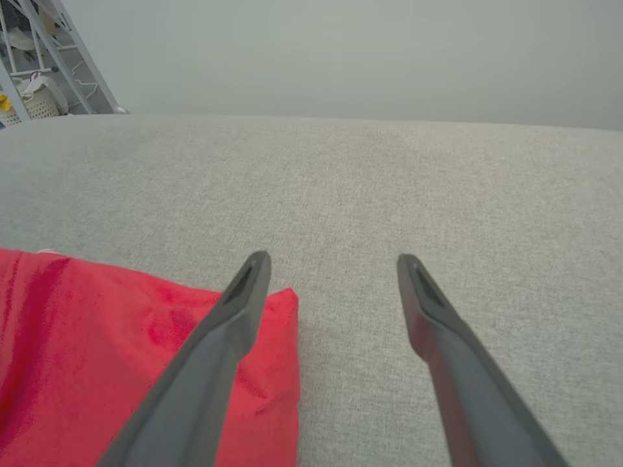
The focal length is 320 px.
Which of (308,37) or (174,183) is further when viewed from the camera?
(308,37)

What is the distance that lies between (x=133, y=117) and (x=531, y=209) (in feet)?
1.65

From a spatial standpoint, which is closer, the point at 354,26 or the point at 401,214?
the point at 401,214

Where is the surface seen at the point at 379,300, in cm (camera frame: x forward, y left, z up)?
(21.8, -4.6, -4.6)

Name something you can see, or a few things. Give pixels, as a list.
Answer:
- garment (75, 363)

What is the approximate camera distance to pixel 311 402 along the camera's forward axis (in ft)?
0.60

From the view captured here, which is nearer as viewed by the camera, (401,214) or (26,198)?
(401,214)

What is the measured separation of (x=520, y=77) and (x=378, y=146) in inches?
10.74

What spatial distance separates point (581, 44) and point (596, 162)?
0.677 feet

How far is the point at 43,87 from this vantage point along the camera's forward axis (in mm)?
1132

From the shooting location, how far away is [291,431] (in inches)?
6.44

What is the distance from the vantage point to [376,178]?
0.990ft

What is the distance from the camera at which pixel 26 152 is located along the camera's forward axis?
424 mm

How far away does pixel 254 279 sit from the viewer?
0.310ft

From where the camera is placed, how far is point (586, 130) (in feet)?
1.11

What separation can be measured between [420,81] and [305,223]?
344mm

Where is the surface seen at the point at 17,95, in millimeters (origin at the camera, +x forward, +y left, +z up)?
(960, 902, 426)

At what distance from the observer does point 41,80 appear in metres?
1.14
